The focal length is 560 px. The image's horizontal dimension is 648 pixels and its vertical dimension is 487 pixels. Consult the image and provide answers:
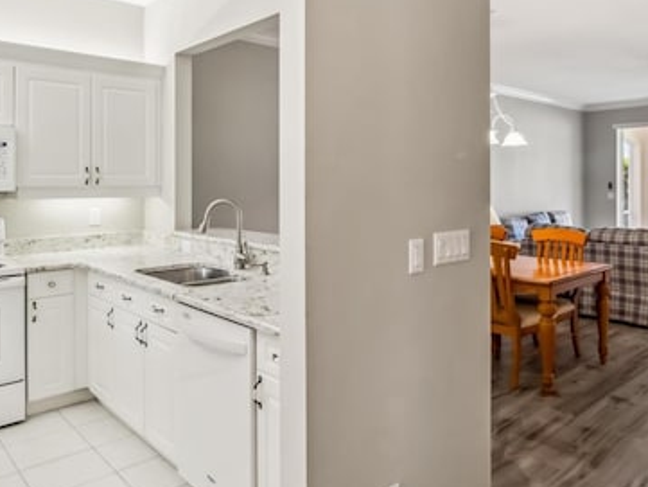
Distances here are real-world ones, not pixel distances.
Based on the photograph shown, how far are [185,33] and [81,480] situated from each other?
8.79ft

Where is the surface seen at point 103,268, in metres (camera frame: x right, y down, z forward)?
(-1.25, 0.13, 3.30)

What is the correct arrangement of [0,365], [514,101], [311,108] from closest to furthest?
[311,108]
[0,365]
[514,101]

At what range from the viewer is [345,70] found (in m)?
1.61

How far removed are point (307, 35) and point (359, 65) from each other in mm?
208

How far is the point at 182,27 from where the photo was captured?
3.74 metres

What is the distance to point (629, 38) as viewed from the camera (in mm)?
4786

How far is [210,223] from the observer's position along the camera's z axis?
4259mm

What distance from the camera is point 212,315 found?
2245 millimetres

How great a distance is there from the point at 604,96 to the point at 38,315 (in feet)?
26.2

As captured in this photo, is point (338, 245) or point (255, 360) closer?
point (338, 245)

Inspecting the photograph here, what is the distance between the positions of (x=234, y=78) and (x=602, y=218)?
7.38 m

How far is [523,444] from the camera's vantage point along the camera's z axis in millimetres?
2953

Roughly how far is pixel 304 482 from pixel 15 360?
7.91 feet

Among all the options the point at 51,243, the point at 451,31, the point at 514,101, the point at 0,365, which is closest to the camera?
the point at 451,31

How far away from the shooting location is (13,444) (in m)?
3.17

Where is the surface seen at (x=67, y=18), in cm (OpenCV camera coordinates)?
(-178, -157, 387)

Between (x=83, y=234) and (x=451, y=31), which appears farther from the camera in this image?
(x=83, y=234)

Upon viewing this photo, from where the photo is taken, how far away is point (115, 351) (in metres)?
3.26

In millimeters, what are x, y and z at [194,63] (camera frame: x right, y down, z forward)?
(-939, -1321, 4034)

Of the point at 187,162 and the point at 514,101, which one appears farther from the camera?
the point at 514,101

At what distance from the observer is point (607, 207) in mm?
9146

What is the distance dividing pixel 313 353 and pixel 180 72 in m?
2.94
